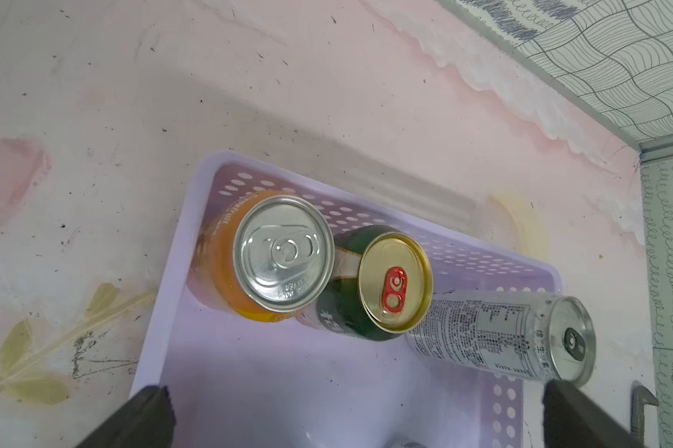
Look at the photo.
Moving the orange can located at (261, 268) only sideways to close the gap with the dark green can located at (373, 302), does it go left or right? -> Right.
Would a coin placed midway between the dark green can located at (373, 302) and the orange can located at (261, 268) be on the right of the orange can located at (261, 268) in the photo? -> Yes.
